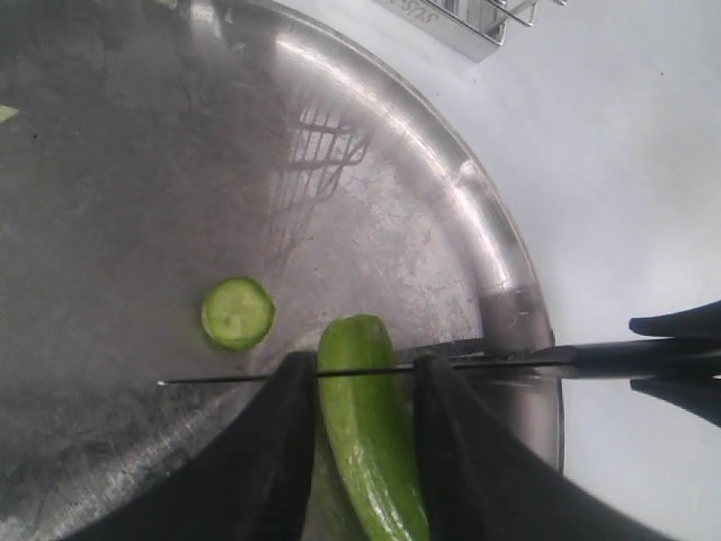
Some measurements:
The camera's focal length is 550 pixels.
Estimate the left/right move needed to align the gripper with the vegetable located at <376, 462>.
0.3 cm right
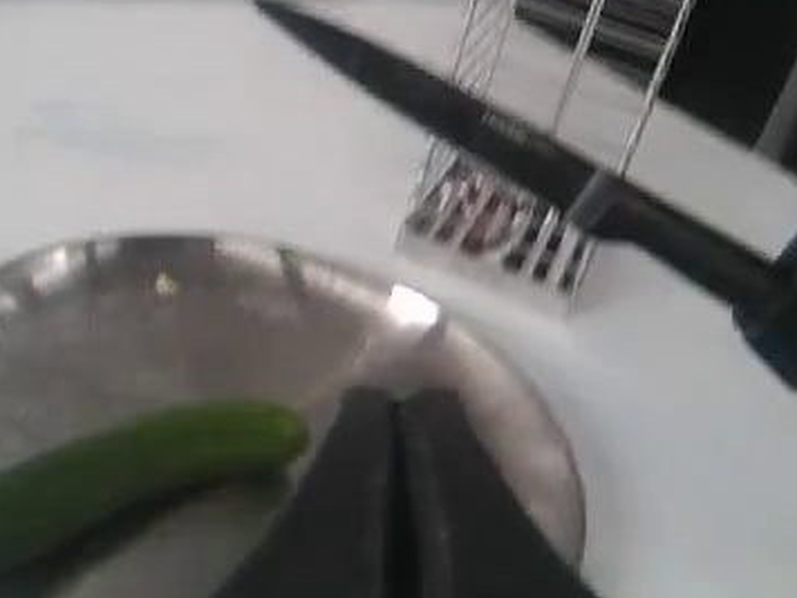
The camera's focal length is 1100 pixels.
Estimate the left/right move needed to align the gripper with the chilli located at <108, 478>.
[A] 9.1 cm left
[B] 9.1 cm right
A
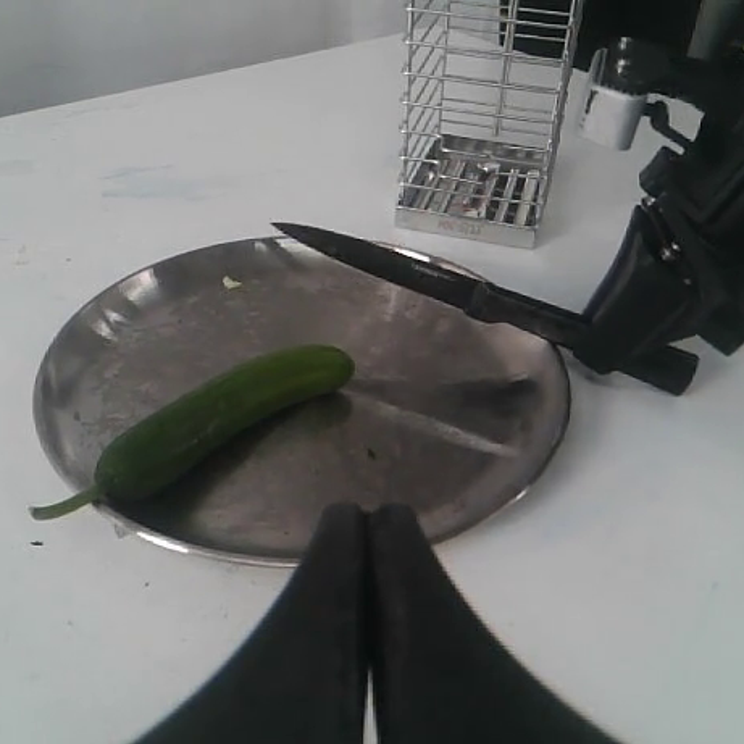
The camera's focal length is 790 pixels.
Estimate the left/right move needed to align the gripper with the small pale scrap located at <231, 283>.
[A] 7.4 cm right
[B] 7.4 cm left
B
